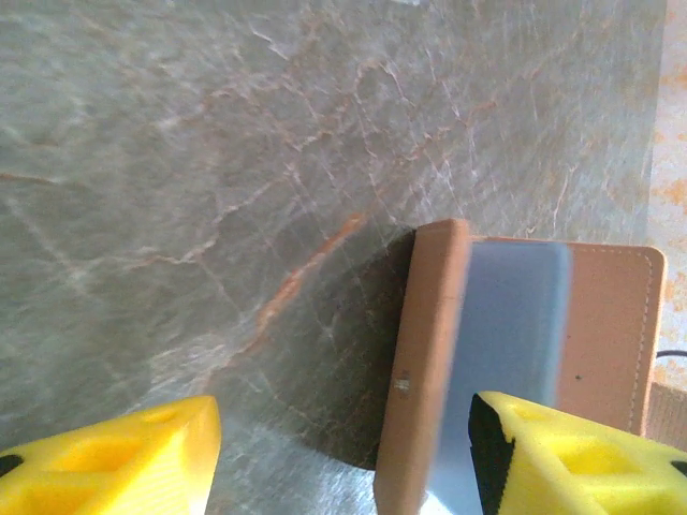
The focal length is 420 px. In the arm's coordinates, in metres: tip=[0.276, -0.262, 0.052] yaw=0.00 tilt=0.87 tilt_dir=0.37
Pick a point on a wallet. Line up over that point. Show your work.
Wallet: at (602, 362)
Where the gripper would land: (241, 365)
Error right in the picture: about 0.085 m
Error up in the picture: about -0.007 m
Picture right, in the arm's axes = (cos(yaw), sin(yaw)) = (cos(0.00), sin(0.00)) = (1.000, 0.000)
Picture up, in the arm's axes = (-sin(yaw), cos(yaw)) = (0.000, 1.000)
Move = error right * picture right + error up * picture up = 0.085 * (1.000, 0.000) + (-0.007) * (0.000, 1.000) = (0.085, -0.007) m
Goal = tip + move = (0.276, -0.262) + (0.085, -0.007) = (0.361, -0.269) m
Distance to move = sqrt(0.085^2 + (-0.007)^2) = 0.085 m
Lined up before moving (within 0.02 m)? 0.085 >= 0.02, so no
